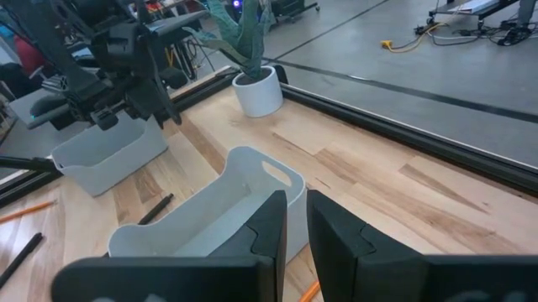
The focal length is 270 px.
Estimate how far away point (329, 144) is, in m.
0.450
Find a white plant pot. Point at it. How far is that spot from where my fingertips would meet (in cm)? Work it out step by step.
Where the fingertips would meet: at (296, 199), depth ~ 10.9 cm
White plant pot: at (261, 97), depth ~ 56.1 cm
Forward = object depth - fingertip depth = 56.1 - 10.9 = 45.2 cm
Right of the fingertips ~ -2.9 cm
Down from the fingertips ~ -13.1 cm
Straight-line distance = sqrt(forward**2 + right**2 + down**2) = sqrt(45.2**2 + (-2.9)**2 + (-13.1)**2) = 47.1 cm
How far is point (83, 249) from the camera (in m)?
0.415
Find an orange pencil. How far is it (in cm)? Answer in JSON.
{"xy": [36, 208], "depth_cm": 54.9}
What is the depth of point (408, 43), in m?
2.846
